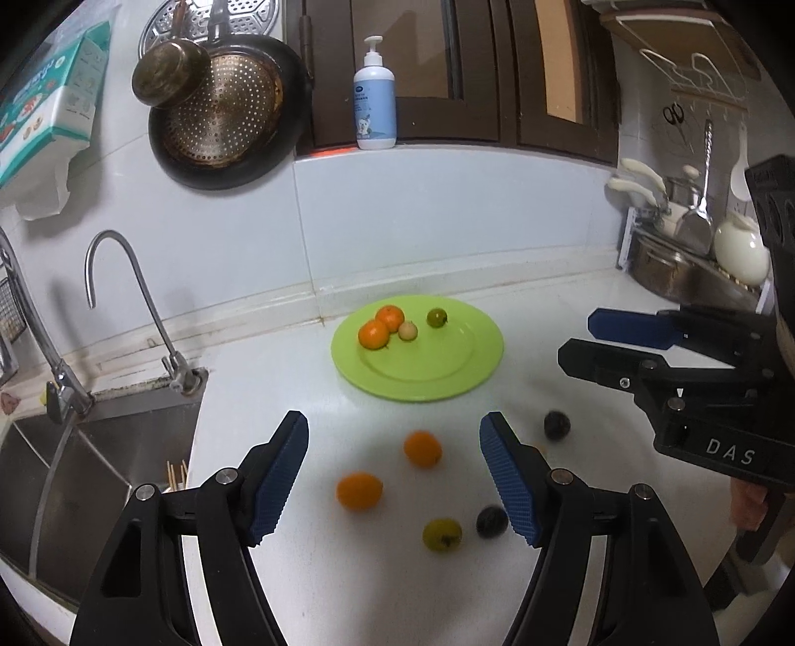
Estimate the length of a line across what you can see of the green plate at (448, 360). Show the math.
Physical size ≈ 21.6 cm
Opposite edges: (331, 348), (503, 348)
Size in pixels = 503 - 331 = 172 px
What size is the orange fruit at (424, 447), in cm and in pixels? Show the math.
Physical size ≈ 3.0 cm
Opposite edges: (410, 461), (435, 437)
Size in pixels = √((435 - 410)² + (461 - 437)²) = 35 px
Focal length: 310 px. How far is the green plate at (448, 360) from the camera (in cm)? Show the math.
Distance = focal length · physical size / size in pixels = 310 · 21.6 / 172 = 38.9 cm
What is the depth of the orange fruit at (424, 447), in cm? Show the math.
Distance = focal length · physical size / size in pixels = 310 · 3.0 / 35 = 26.6 cm
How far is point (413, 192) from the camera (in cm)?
41.9
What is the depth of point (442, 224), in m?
0.46
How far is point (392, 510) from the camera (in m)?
0.23
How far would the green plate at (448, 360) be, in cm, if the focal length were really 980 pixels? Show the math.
Distance = focal length · physical size / size in pixels = 980 · 21.6 / 172 = 123.1 cm
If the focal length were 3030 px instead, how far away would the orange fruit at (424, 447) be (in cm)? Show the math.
Distance = focal length · physical size / size in pixels = 3030 · 3.0 / 35 = 259.7 cm
